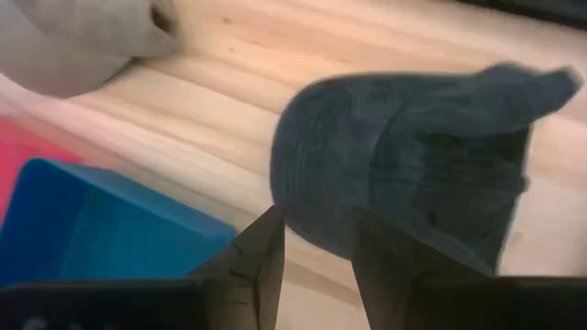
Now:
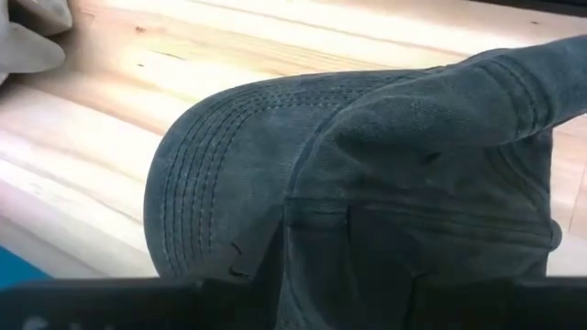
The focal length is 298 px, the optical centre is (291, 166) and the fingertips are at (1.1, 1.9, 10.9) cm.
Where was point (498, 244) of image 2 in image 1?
[489, 189]
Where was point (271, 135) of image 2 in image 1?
[358, 122]
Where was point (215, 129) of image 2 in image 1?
[318, 116]
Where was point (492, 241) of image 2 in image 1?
[486, 187]
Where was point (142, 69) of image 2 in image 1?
[233, 53]
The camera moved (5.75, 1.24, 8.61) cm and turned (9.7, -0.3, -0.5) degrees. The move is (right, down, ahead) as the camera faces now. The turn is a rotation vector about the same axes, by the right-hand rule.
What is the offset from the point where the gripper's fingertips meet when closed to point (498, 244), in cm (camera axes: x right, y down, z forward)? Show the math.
Same point in image 1: (489, 189)
Lens distortion: small
With the camera's turn undone = (489, 189) rotated by (-9.7, 0.3, 0.5) degrees = (497, 243)
Shift in x = 497 - 498 = -1 px, too small to triangulate
Depth by eye ≈ 12.5 cm
Right of the camera = (x - centre x) × depth / focal length = (498 - 291) × 12.5 / 298 = 8.7 cm
Down from the camera = (y - centre y) × depth / focal length = (244 - 166) × 12.5 / 298 = 3.3 cm
Offset = (right, down, depth) - fingertips = (8.7, 3.3, 12.5) - (1.1, 1.9, 10.9) = (7.6, 1.4, 1.6) cm
Between the fingers? no
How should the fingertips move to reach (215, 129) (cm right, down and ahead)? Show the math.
Same point in image 1: (318, 116)
Lens distortion: small
With the camera's turn undone = (318, 116) rotated by (-9.7, 0.3, 0.5) degrees = (319, 167)
Shift in x = 319 - 215 = 104 px
Pixels from centre = 319 - 291 = 28 px
Depth = (focal length × move right - pixels from centre × move ahead) / shift = (298 × 5.75 - 28 × 8.61) / 104 = (1713.5 - 241.08) / 104 = 1472.42 / 104 = 14.2 cm
Right of the camera = (x - centre x) × depth / focal length = (215 - 291) × 14.2 / 298 = -3.6 cm
Down from the camera = (y - centre y) × depth / focal length = (129 - 166) × 14.2 / 298 = -1.8 cm
Offset = (right, down, depth) - fingertips = (-3.6, -1.8, 14.2) - (1.1, 1.9, 10.9) = (-4.7, -3.7, 3.3) cm
Between the fingers? no
